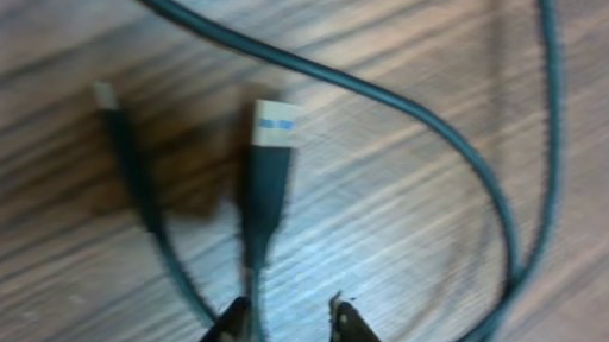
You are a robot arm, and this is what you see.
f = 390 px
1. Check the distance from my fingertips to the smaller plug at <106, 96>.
That's about 7 centimetres.
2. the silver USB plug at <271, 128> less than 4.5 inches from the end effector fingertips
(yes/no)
yes
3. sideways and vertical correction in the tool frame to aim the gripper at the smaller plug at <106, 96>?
The gripper should go 5 centimetres left and 5 centimetres up.
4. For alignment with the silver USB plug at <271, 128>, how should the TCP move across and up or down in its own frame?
It's 1 centimetre left and 4 centimetres up.
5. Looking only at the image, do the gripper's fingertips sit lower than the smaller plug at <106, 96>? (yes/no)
Yes.
